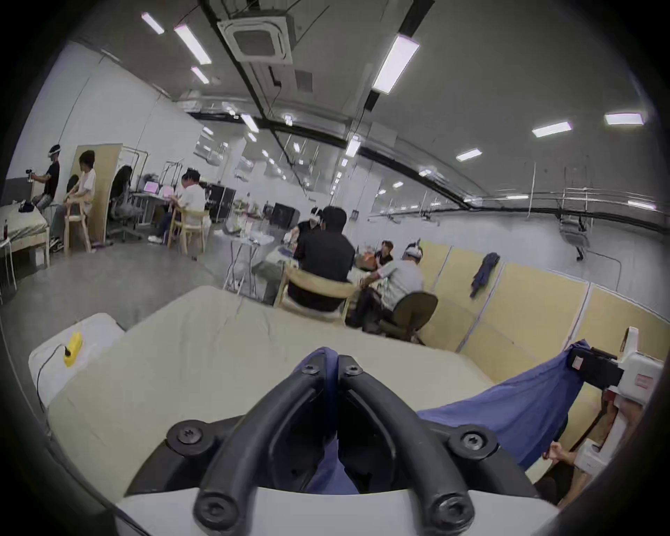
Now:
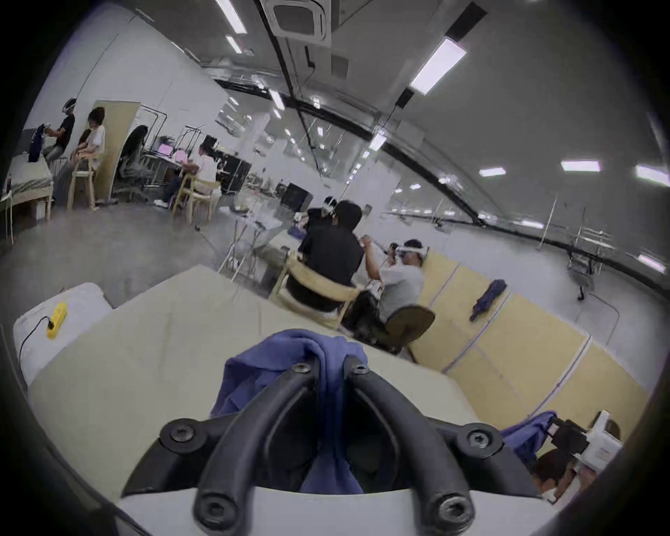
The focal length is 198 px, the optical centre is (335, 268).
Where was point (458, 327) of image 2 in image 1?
[461, 306]
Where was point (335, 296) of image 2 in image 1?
[335, 293]
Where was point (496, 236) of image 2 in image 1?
[484, 216]
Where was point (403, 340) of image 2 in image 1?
[411, 328]
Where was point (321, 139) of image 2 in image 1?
[299, 155]
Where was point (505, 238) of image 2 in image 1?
[493, 216]
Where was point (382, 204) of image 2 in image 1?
[368, 207]
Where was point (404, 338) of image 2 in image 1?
[412, 326]
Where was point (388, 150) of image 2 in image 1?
[364, 154]
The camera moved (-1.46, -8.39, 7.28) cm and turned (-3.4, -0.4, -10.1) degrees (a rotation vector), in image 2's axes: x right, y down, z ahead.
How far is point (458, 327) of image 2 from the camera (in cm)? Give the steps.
Match in image 1: (461, 306)
Lens distortion: too large to triangulate
Depth: about 187.1 cm
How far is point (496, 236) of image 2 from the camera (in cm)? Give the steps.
Match in image 1: (484, 216)
Lens distortion: too large to triangulate
Depth: about 587.7 cm
